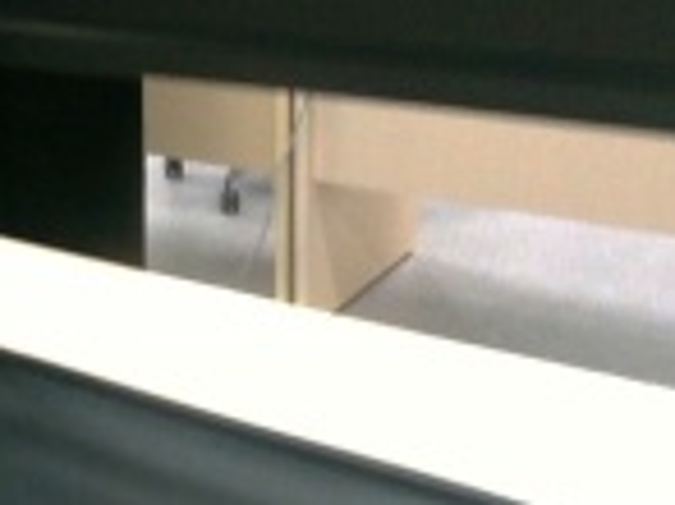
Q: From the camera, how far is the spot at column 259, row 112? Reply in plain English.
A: The distance between the lens and the spot at column 259, row 112 is 168.9 centimeters.
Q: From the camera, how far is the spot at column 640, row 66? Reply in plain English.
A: The distance between the lens and the spot at column 640, row 66 is 23.8 centimeters.
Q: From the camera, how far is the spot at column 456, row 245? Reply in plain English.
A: The distance between the lens and the spot at column 456, row 245 is 242.4 centimeters.
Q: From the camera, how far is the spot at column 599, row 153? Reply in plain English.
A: The distance between the lens and the spot at column 599, row 153 is 145.9 centimeters.
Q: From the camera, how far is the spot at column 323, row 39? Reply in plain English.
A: The distance between the lens and the spot at column 323, row 39 is 27.5 centimeters.
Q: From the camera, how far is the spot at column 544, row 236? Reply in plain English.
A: The distance between the lens and the spot at column 544, row 236 is 251.0 centimeters.
